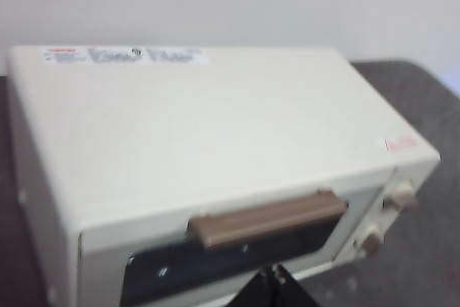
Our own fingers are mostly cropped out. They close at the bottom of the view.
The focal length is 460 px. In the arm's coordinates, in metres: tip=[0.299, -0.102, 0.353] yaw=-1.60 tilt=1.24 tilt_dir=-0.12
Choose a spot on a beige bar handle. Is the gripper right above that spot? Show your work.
Beige bar handle: at (268, 219)
Where the gripper would land: below the image
Error right in the image ≈ 0.036 m
Error up in the image ≈ 0.182 m
Image right, in the arm's axes = (cos(yaw), sin(yaw)) = (cos(-1.60), sin(-1.60)) = (-0.029, -1.000)
Image up, in the arm's axes = (-sin(yaw), cos(yaw)) = (1.000, -0.029)
Move = error right * image right + error up * image up = 0.036 * (-0.029, -1.000) + 0.182 * (1.000, -0.029) = (0.181, -0.041) m
New position = tip + move = (0.299, -0.102) + (0.181, -0.041) = (0.480, -0.143) m
Length of the move = sqrt(0.181^2 + (-0.041)^2) = 0.186 m
Lined up (within 0.02 m)? 0.186 >= 0.02, so no
